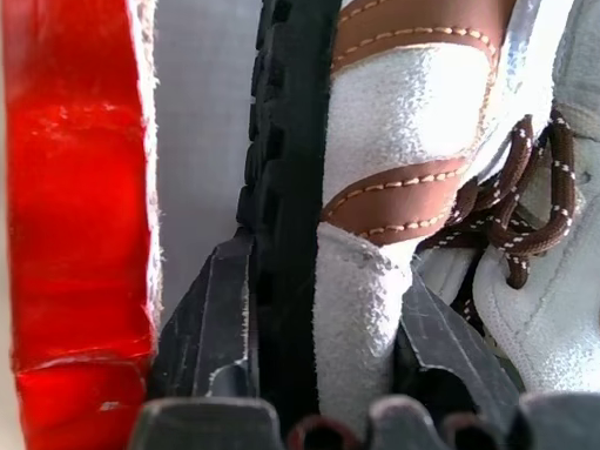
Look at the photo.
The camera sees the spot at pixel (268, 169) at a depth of 7.7 cm.
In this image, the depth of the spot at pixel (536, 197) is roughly 9.7 cm.
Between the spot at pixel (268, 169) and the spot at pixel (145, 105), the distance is 2.4 cm.
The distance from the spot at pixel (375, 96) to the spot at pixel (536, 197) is 5.2 cm.
